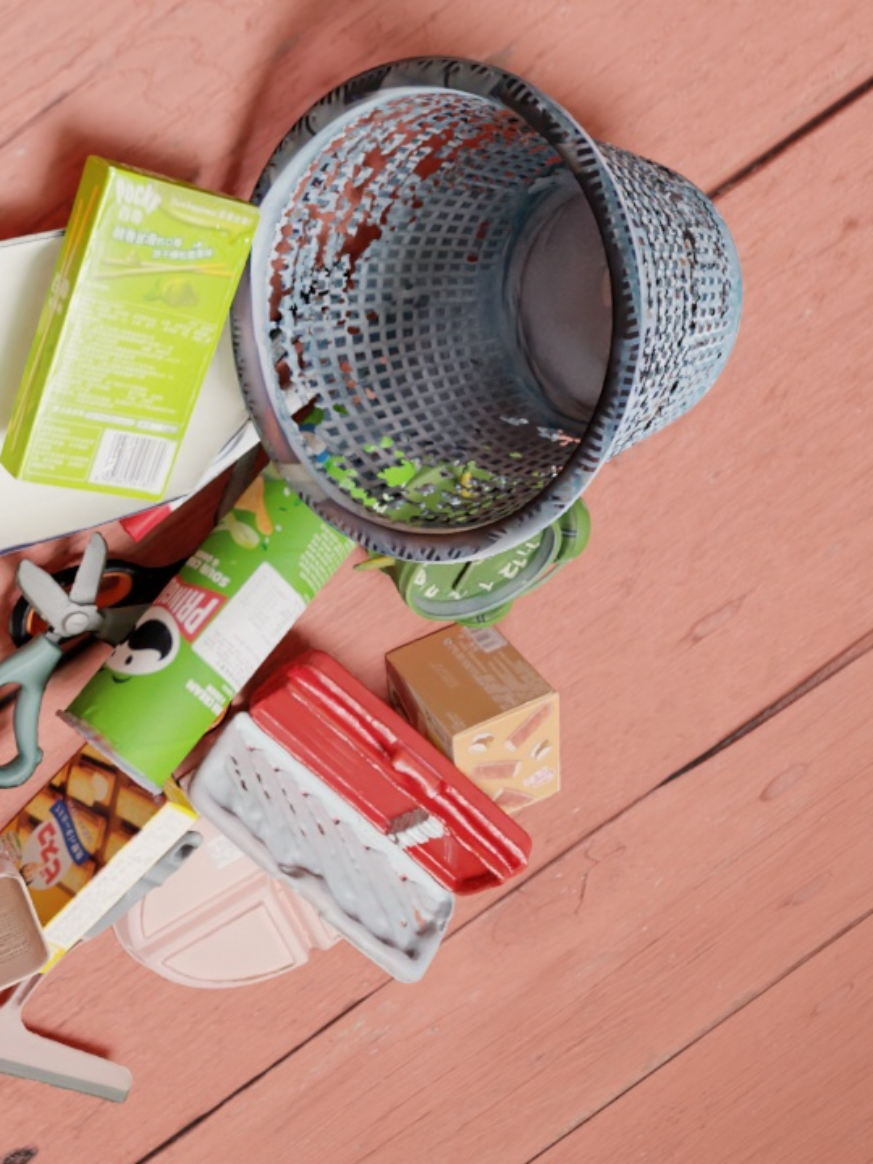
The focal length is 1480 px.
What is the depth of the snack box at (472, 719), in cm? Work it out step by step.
Opposite edges: (413, 640), (557, 792)
Real size ≈ 13.9 cm
Size in pixels = √((557 − 413)² + (792 − 640)²) = 209 px
Depth = focal length × real size ÷ size in pixels = 1480 × 13.9 ÷ 209 = 98.4 cm
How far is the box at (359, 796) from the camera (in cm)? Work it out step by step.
Opposite edges: (267, 678), (505, 883)
Real size ≈ 19.5 cm
Size in pixels = √((505 − 267)² + (883 − 678)²) = 314 px
Depth = focal length × real size ÷ size in pixels = 1480 × 19.5 ÷ 314 = 91.9 cm
